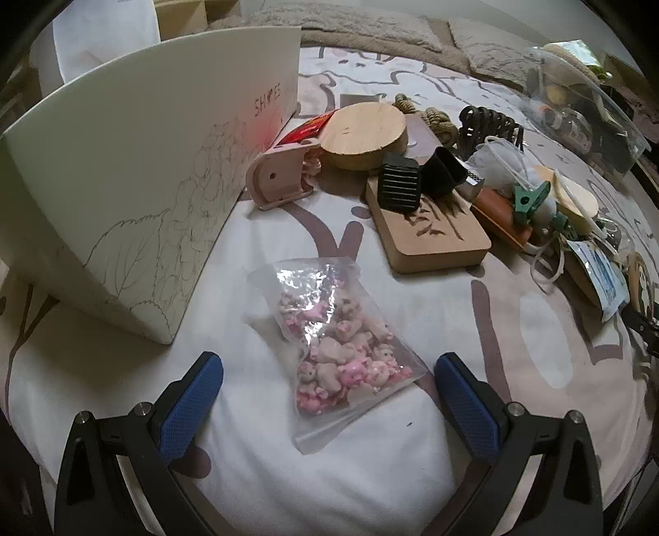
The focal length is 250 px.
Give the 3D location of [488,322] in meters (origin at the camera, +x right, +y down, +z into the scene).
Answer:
(0.085, 0.021, 0.113)

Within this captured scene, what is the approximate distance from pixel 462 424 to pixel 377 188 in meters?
0.13

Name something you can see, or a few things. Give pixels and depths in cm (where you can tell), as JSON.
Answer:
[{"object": "clear container", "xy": [585, 111]}, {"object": "pink clip", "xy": [280, 178], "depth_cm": 15.0}, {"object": "carved board", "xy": [431, 231], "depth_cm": 13.1}, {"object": "bed", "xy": [370, 473], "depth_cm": 7.6}, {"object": "white box", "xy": [136, 172], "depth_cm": 6.2}, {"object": "round wooden block", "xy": [365, 136], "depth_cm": 15.0}]

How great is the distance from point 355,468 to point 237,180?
17.3cm

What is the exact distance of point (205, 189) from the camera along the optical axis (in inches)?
4.46

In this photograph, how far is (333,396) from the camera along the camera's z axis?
0.283 feet

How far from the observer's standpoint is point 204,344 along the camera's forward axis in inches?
4.17

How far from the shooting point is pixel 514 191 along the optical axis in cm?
13.6

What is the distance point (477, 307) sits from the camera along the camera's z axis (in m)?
0.12

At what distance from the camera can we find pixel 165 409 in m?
0.06

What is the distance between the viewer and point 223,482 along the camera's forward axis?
7.1cm

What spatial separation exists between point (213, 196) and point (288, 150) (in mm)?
53

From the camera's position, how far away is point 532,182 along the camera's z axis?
0.422 ft

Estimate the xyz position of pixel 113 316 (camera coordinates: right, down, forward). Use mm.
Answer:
(-95, 15, 82)

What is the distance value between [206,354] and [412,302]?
99 mm

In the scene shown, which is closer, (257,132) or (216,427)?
(216,427)

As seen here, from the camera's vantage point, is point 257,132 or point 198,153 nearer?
point 198,153

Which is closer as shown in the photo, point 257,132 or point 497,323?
point 497,323
